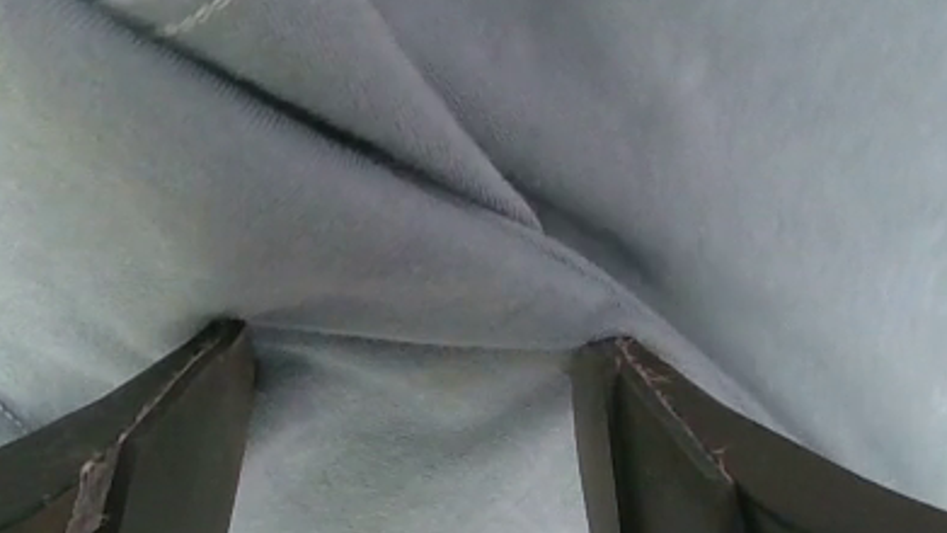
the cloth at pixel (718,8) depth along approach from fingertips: 3.5 centimetres
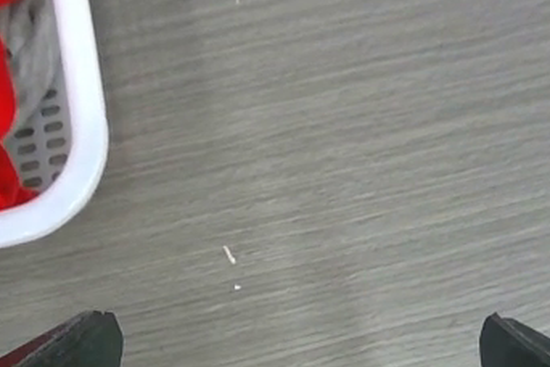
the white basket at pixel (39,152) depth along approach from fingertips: 17.4 centimetres
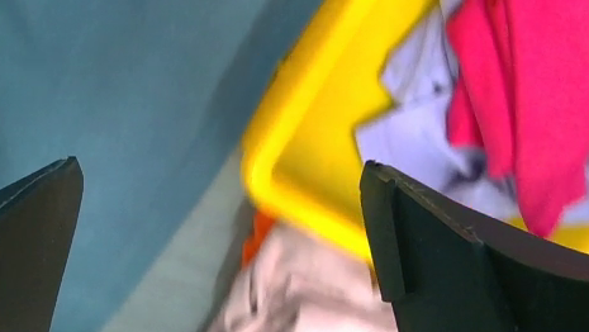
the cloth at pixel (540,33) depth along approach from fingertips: 12.1 centimetres
